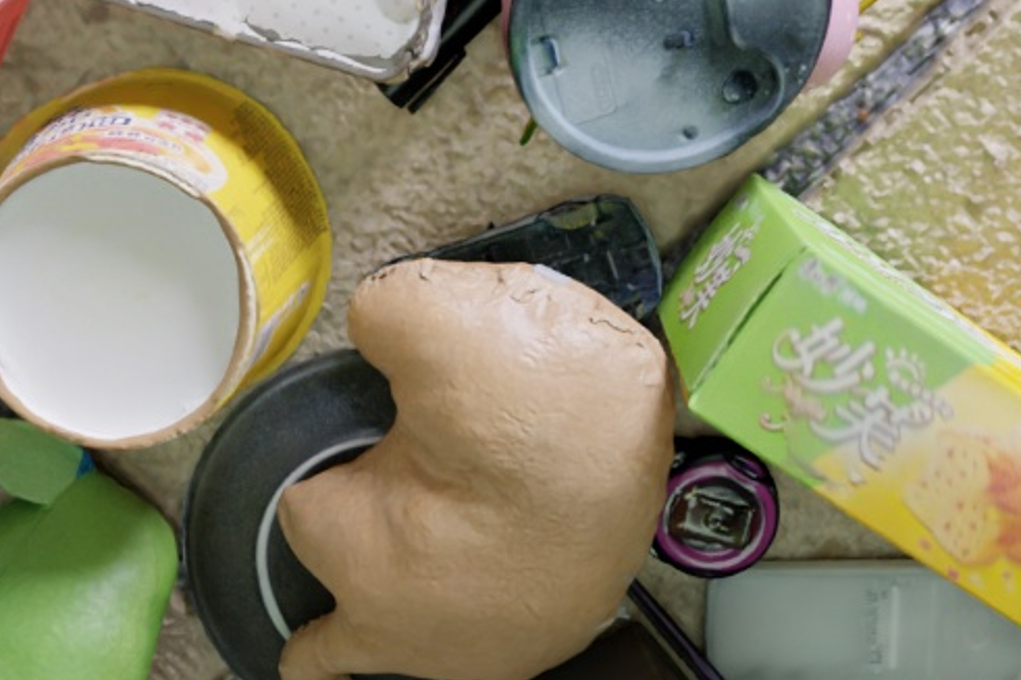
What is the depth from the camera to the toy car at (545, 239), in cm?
75.2
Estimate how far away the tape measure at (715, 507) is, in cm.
78.0
